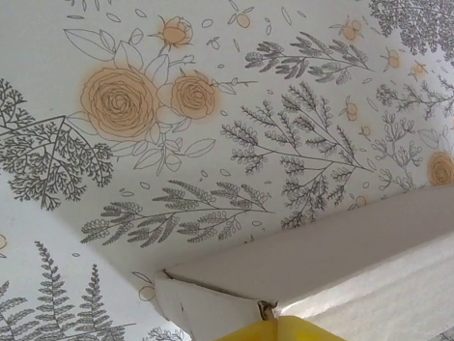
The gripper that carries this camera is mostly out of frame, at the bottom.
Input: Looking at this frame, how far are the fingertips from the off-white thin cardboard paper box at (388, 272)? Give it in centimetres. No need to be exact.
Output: ~5 centimeters
